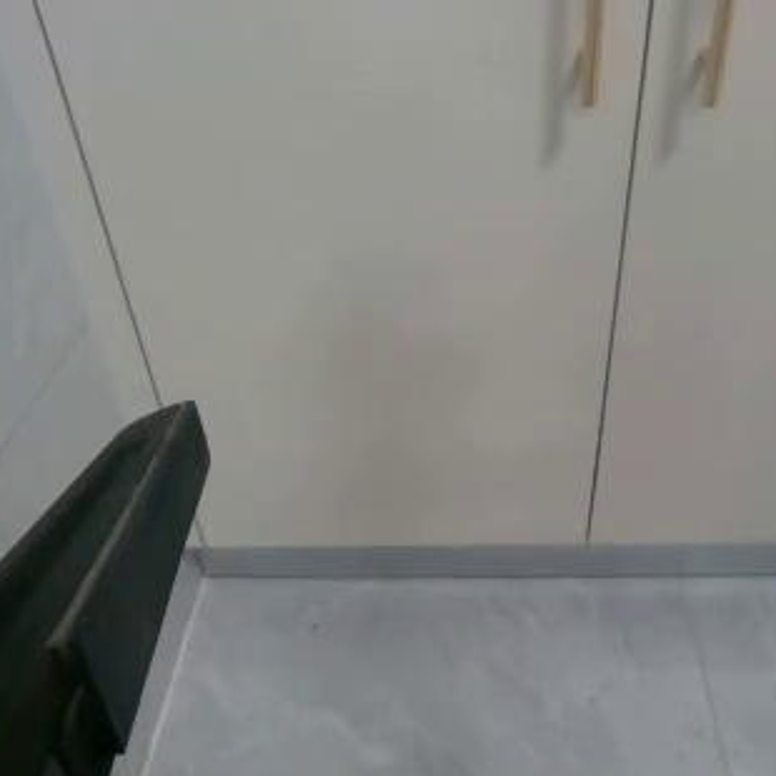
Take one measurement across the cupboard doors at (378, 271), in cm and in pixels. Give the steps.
True span ≈ 36.5 cm
Endpoints: (126, 271), (614, 271)
Span in the image = 614 - 126 = 488 px
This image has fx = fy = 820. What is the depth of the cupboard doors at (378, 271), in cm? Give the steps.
Distance = focal length × true span / span in the image = 820 × 36.5 / 488 = 61.3 cm
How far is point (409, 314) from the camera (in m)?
0.63
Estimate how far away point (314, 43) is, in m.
0.50
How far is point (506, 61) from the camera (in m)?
0.51
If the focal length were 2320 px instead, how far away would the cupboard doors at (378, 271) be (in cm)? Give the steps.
Distance = focal length × true span / span in the image = 2320 × 36.5 / 488 = 173.5 cm
